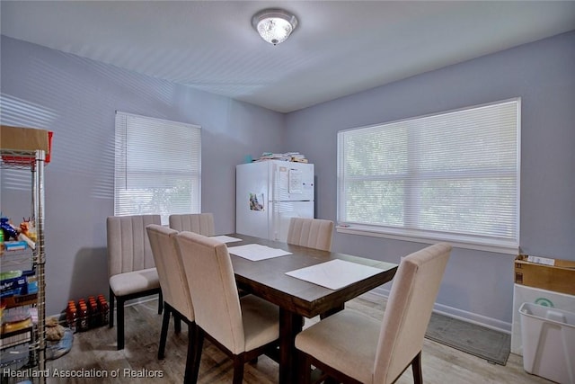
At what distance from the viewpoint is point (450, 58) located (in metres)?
2.54

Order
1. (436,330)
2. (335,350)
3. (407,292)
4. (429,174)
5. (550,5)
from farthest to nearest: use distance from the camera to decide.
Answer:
(429,174), (436,330), (550,5), (335,350), (407,292)

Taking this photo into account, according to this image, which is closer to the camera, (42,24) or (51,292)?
(42,24)

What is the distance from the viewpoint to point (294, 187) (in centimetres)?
349

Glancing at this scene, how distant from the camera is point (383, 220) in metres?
3.25

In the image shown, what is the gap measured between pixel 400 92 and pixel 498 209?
1.53 metres

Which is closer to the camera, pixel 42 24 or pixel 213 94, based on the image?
pixel 42 24

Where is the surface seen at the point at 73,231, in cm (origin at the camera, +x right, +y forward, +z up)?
(-196, 252, -36)

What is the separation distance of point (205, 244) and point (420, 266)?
35.8 inches

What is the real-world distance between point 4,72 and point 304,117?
3.16 m

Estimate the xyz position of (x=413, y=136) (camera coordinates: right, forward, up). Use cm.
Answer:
(136, 297, 60)

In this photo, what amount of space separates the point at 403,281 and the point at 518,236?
6.65 ft

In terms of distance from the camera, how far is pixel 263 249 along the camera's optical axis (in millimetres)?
2137

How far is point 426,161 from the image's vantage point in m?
2.89

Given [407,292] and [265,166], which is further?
[265,166]

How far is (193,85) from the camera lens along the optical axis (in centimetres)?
323

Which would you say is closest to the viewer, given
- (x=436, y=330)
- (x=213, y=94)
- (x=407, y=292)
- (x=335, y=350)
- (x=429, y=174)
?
(x=407, y=292)

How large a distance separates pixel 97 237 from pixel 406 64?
3437 millimetres

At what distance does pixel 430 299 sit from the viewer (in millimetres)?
1268

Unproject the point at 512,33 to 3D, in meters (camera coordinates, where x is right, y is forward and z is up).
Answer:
(1.76, 2.14, 1.23)

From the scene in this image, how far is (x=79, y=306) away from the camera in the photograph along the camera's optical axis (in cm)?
239

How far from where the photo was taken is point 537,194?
223cm

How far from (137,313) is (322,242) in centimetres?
195
